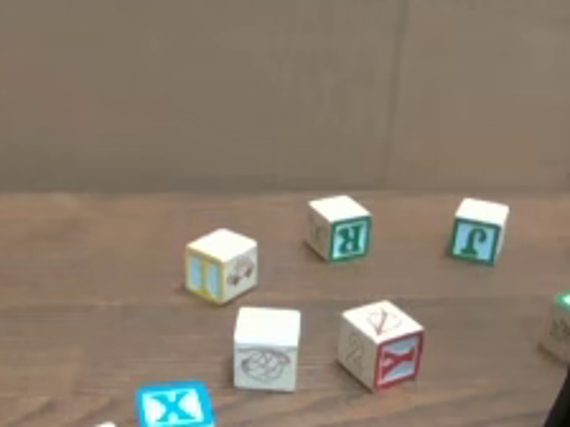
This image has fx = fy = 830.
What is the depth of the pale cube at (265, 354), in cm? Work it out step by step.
Actual size ≈ 4.0 cm
Opposite edges: (263, 390), (268, 309)
Size in the image = √((268 - 263)² + (390 - 309)²) = 81 px
Distance = focal length × actual size / size in the image = 830 × 4.0 / 81 = 41.0 cm
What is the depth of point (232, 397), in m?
0.402
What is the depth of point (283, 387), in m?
0.406
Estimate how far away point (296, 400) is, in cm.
40.1
